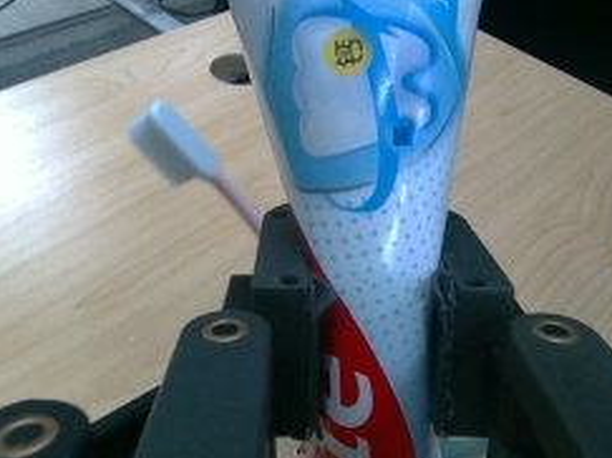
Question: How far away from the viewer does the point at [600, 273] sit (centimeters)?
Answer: 35 centimeters

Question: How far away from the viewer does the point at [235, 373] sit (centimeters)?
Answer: 7 centimeters

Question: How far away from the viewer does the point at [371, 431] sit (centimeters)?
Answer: 8 centimeters

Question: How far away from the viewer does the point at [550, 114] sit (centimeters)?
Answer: 48 centimeters

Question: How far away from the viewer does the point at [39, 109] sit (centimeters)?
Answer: 41 centimeters

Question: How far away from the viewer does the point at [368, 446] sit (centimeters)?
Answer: 8 centimeters

